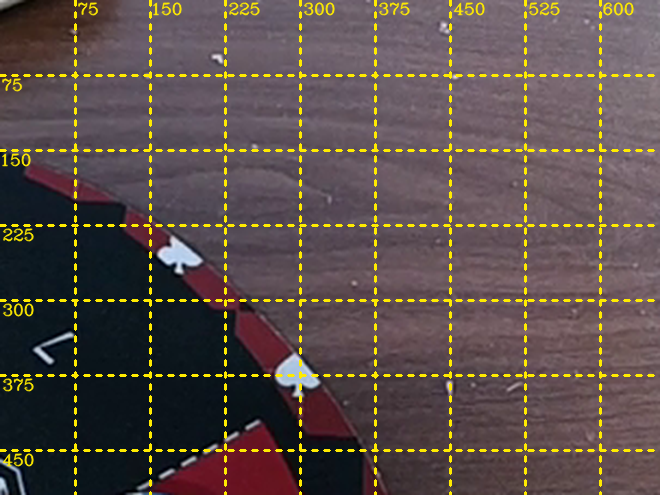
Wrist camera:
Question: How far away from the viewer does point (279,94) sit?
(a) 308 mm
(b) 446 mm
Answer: a

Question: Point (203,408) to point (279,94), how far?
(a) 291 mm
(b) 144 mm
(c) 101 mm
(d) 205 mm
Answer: b

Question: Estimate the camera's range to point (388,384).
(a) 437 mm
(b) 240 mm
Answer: b

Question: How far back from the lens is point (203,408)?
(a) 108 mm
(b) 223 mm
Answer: b

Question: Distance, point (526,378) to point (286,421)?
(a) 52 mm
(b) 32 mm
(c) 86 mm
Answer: c

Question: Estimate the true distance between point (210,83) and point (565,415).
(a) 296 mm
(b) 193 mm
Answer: b

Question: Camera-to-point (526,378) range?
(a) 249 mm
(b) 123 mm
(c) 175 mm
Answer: a

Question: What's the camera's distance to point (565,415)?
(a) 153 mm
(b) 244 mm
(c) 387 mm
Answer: b

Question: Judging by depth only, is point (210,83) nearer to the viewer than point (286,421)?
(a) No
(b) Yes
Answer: a

